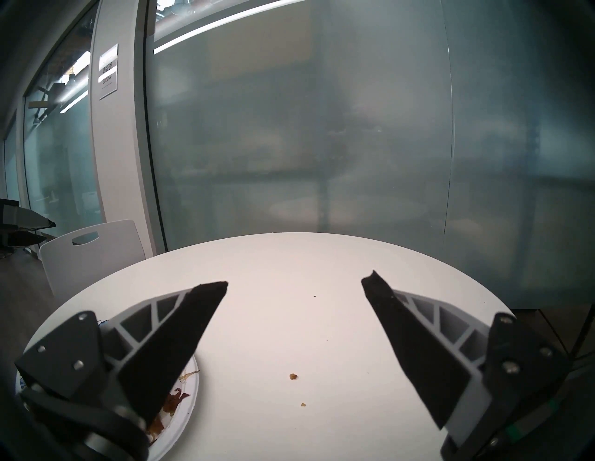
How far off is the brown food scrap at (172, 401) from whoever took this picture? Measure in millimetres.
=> 218 millimeters.
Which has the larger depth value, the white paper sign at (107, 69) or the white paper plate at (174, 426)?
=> The white paper sign.
